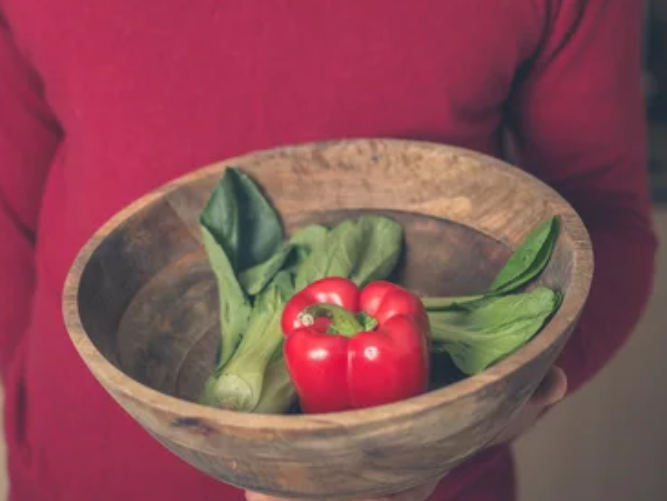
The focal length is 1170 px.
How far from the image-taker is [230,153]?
32.8 inches

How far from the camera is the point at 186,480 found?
2.81 feet

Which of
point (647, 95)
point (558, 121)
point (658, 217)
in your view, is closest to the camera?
point (558, 121)

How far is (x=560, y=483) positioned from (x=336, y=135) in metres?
1.29

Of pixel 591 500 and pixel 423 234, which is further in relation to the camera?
pixel 591 500

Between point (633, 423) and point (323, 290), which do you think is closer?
point (323, 290)

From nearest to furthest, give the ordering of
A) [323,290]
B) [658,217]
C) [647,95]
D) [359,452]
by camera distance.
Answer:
[359,452], [323,290], [658,217], [647,95]

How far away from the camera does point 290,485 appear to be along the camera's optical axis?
2.01 feet

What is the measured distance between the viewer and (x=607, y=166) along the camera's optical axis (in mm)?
913

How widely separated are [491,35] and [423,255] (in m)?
0.16

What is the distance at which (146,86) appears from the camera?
824mm

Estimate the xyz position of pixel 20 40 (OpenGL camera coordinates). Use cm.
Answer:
(-24, 16, -87)

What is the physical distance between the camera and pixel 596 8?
860mm

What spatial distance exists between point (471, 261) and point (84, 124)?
11.6 inches

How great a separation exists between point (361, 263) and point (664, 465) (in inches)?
52.9

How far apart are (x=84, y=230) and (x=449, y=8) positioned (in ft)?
1.02

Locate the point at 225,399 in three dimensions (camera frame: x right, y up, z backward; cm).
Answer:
(-6, -9, -68)

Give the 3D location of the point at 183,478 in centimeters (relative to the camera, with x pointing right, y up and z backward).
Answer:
(-11, -17, -86)

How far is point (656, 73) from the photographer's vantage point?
228 cm

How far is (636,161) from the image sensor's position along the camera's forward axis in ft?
3.02

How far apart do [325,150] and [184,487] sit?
0.27 m

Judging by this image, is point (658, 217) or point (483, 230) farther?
point (658, 217)

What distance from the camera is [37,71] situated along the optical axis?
0.91 meters
